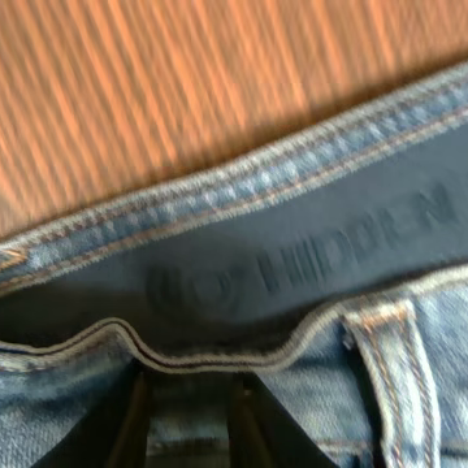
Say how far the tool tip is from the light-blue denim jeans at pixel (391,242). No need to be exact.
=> 6 centimetres
